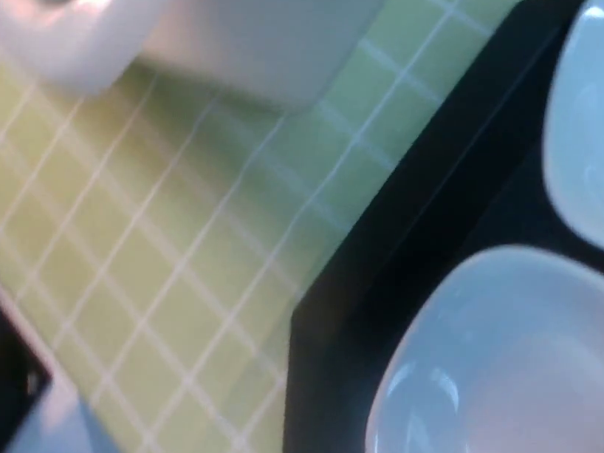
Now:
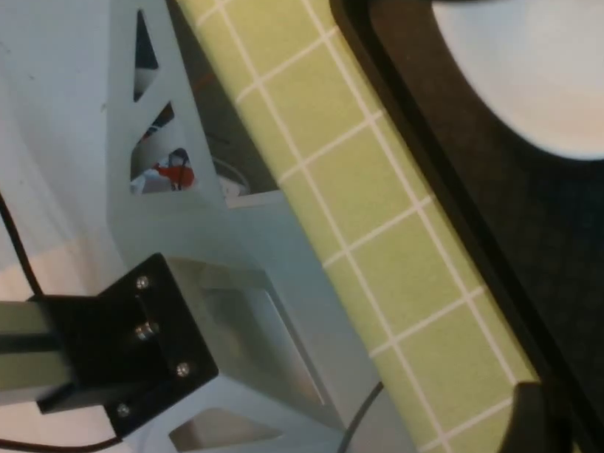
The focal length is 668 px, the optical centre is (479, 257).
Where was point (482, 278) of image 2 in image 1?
out of view
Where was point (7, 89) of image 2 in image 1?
out of view
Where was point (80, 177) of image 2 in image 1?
out of view
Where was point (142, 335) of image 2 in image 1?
out of view
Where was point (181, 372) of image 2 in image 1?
out of view
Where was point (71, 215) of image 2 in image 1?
out of view
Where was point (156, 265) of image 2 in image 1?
out of view
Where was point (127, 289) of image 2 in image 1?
out of view
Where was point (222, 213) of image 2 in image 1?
out of view
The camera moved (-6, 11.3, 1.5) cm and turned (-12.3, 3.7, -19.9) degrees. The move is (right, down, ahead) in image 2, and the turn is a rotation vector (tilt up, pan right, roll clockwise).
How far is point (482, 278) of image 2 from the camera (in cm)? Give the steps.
Match in image 1: out of view, so can't triangulate
Depth ≈ 29.3 cm
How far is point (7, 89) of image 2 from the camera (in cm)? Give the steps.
Match in image 1: out of view, so can't triangulate
Depth ≈ 44.0 cm
